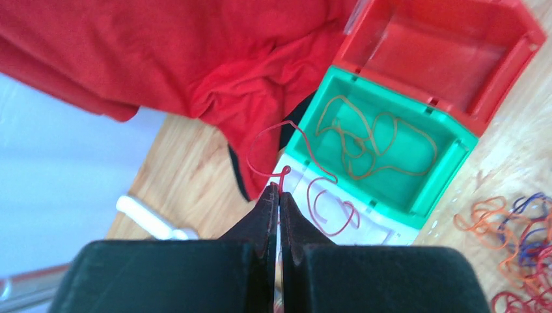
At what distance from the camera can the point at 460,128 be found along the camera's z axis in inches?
11.45

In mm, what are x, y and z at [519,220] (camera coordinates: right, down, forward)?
(264, 67, 308)

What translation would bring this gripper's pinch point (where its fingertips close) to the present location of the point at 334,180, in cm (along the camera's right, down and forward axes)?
(6.2, 0.6, 17.5)

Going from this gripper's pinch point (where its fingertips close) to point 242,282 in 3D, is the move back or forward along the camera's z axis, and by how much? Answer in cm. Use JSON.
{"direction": "back", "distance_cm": 11.5}

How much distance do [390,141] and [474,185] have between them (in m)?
0.11

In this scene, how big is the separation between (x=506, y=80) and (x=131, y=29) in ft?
1.39

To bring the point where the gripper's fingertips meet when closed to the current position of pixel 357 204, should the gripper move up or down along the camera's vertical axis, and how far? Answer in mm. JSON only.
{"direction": "down", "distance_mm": 31}

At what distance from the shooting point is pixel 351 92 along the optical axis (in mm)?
365

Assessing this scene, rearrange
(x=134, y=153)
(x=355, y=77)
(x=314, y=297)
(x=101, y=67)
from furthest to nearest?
(x=134, y=153), (x=101, y=67), (x=355, y=77), (x=314, y=297)

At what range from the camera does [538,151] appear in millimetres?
305

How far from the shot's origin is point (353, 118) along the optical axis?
1.291 feet

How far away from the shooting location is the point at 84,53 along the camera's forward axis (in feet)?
1.08

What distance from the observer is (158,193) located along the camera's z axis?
560mm

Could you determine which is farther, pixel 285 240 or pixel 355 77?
pixel 355 77

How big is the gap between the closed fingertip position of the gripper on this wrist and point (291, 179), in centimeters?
25.8

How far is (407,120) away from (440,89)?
59 millimetres

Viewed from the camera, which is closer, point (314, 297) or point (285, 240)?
point (314, 297)

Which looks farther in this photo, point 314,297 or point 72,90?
point 72,90

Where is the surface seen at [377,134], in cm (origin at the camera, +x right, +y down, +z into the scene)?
(13.0, -3.4, 37.8)

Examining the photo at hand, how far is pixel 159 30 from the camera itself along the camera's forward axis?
345mm

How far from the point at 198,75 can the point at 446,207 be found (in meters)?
0.39

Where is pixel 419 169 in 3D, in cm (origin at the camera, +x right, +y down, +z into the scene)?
(17.5, 1.3, 35.3)

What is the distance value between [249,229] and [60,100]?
44.5 centimetres

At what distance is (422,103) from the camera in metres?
0.29

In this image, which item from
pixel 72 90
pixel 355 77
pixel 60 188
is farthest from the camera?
pixel 60 188

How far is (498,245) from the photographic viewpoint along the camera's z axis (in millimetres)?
315

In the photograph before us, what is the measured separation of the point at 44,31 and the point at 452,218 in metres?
0.51
